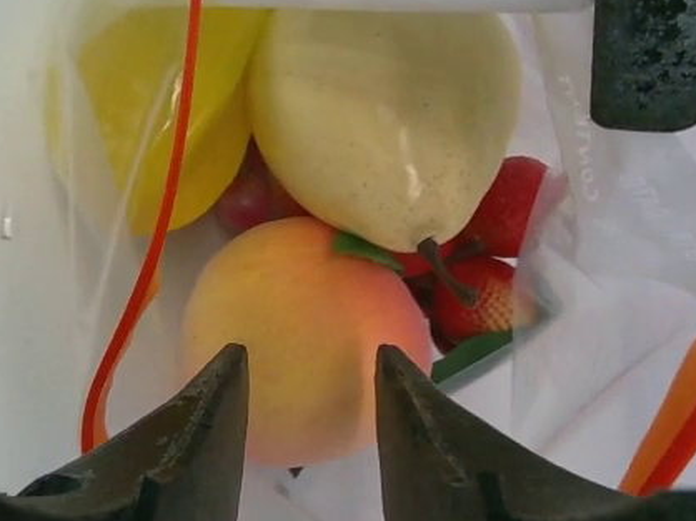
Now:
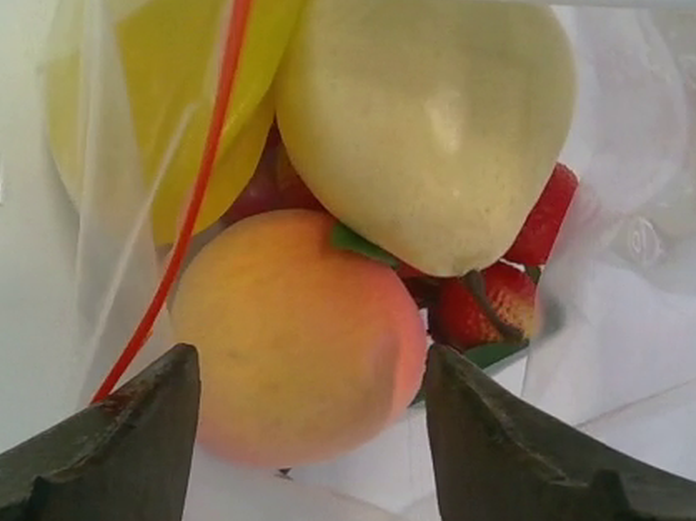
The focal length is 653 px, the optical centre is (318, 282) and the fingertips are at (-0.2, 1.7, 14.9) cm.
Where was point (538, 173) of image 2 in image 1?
[487, 160]
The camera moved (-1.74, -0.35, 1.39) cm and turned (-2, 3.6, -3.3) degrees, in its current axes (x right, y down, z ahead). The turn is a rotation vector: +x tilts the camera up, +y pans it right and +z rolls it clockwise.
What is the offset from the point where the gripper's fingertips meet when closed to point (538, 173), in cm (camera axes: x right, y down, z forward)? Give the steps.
In image 1: (487, 160)
Lens distortion: small
Corrected for the turn = (487, 160) rotated by (2, -3.6, 3.3) degrees = (452, 147)
Disparity in x = 452 − 538 = -86 px
Pixels from centre = 452 − 318 = 134 px
Depth = (focal length × move right − pixels from centre × move ahead) ÷ disparity = (653 × (-1.74) − 134 × 1.39) ÷ (-86) = (-1136.22 − 186.26) ÷ (-86) = -1322.48 ÷ (-86) = 15.4 cm
Right of the camera = (x − centre x) × depth ÷ focal length = (538 − 318) × 15.4 ÷ 653 = 5.2 cm
Down from the camera = (y − centre y) × depth ÷ focal length = (173 − 282) × 15.4 ÷ 653 = -2.6 cm
Offset = (right, down, depth) − fingertips = (5.2, -2.6, 15.4) − (-0.2, 1.7, 14.9) = (5.4, -4.3, 0.5) cm
Is that point where the fingertips would close? no
